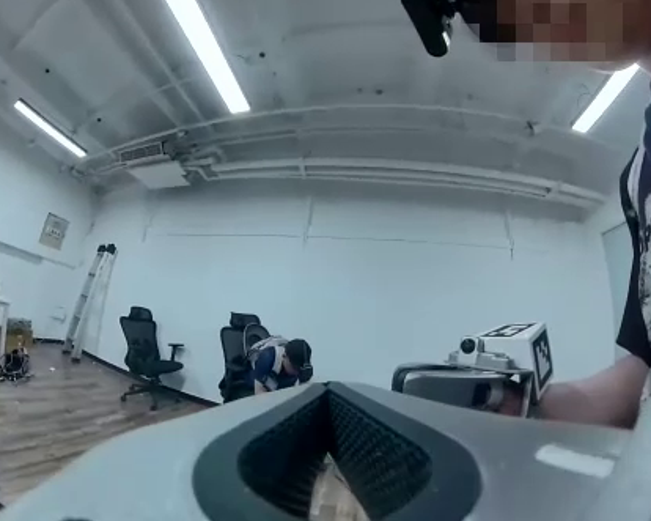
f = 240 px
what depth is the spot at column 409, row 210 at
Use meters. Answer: The spot at column 409, row 210 sits about 2.78 meters away.
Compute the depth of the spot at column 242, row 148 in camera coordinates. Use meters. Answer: Its depth is about 3.10 meters.
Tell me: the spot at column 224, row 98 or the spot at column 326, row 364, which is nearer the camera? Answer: That would be the spot at column 224, row 98.
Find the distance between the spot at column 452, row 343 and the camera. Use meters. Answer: That's 2.25 meters.
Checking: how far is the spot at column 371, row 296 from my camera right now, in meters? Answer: About 2.53 meters.
